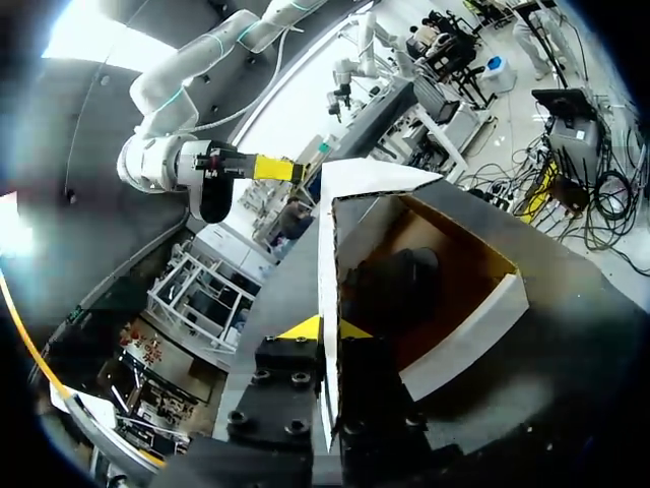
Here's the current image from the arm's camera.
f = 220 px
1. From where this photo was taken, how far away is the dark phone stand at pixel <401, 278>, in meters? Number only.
0.17
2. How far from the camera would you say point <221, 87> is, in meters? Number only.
3.08
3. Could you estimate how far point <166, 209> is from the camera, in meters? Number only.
3.71
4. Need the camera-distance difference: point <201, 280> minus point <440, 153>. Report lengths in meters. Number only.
1.89
